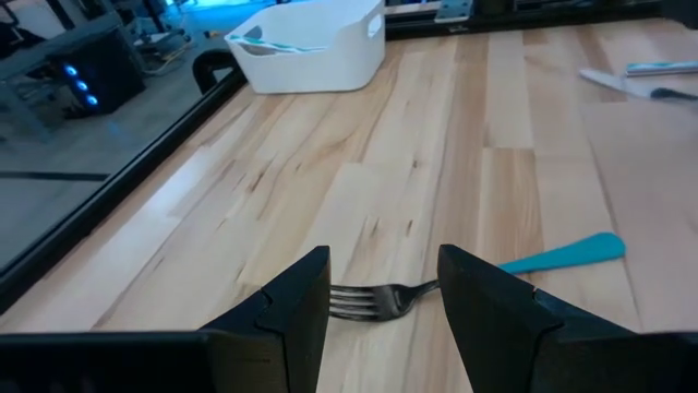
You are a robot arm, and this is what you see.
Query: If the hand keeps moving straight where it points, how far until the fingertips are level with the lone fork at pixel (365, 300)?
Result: 100 millimetres
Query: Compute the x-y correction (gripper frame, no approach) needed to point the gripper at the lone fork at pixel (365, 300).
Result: left by 2 millimetres; down by 87 millimetres
